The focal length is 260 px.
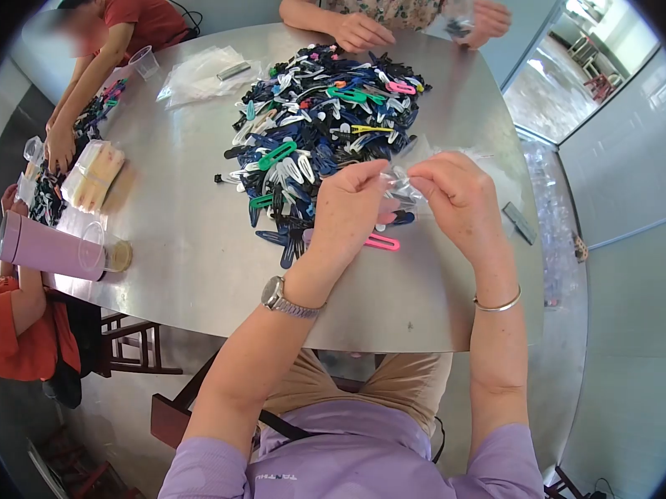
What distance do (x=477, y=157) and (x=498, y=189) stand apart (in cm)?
6.0

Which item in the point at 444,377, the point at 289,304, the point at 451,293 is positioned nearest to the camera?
the point at 289,304

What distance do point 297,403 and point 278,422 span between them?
2.43 inches

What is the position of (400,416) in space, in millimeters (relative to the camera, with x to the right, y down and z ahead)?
(116, 286, 358)

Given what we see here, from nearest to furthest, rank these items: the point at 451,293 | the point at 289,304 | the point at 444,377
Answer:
1. the point at 289,304
2. the point at 451,293
3. the point at 444,377

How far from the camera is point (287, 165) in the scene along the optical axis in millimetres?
320

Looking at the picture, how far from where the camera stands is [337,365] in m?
1.010

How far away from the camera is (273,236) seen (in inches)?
12.57

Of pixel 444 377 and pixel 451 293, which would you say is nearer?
pixel 451 293

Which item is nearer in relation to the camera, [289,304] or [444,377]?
[289,304]

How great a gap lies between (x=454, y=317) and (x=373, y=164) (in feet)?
0.825

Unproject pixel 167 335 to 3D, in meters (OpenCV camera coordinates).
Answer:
(-0.854, 0.428, 1.052)

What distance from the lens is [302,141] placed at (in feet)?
1.082

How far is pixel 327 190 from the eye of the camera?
24.0 centimetres

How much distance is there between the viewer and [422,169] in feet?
0.728

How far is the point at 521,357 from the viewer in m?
0.218

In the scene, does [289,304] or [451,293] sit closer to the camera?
[289,304]

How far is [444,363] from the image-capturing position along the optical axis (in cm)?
44.4

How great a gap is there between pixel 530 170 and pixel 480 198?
0.705m

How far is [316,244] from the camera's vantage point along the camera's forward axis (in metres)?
0.234

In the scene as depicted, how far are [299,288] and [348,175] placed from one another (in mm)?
118

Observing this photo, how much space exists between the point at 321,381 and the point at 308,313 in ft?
0.938

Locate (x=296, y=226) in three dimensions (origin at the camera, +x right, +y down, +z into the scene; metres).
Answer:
(-0.044, -0.028, 0.310)
